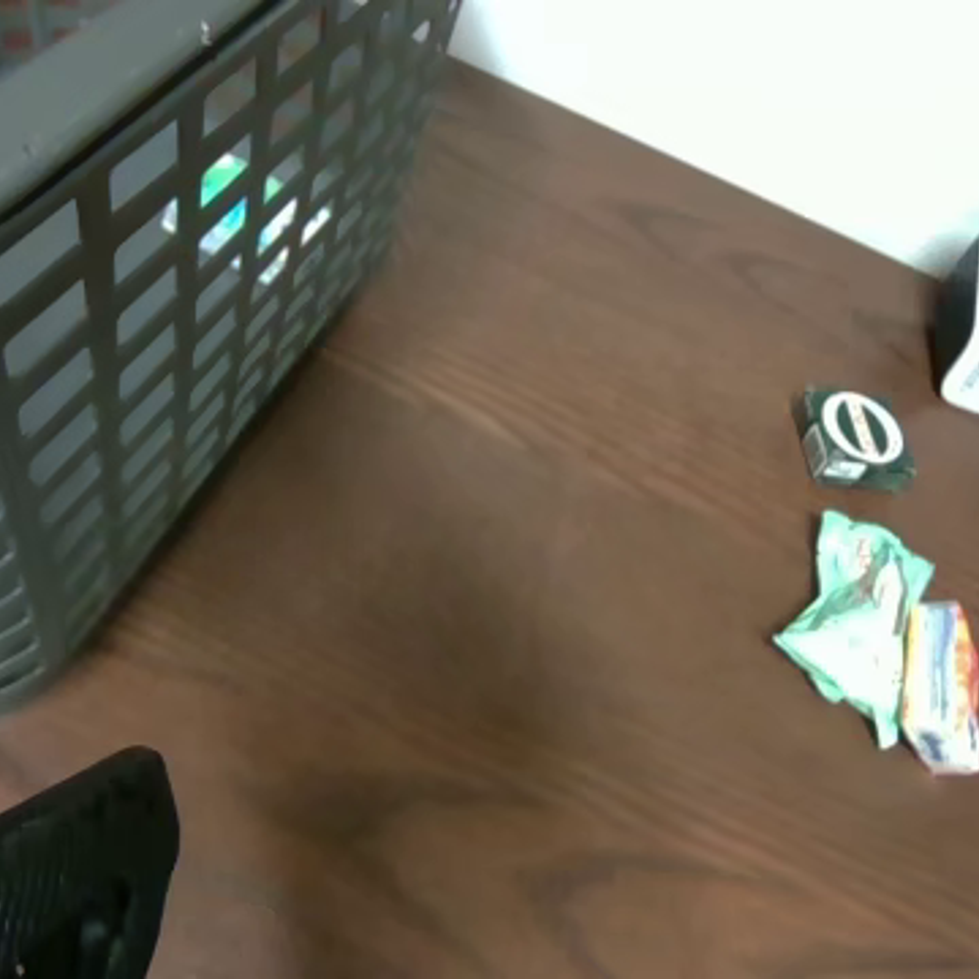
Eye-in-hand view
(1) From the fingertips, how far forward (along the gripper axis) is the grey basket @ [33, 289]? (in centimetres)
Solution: That'd be 10.8 centimetres.
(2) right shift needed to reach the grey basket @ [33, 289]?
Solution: No.
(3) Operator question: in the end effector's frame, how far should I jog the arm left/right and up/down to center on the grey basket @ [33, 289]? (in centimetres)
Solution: It's 11.4 centimetres to the left and 3.1 centimetres up in the gripper's frame.
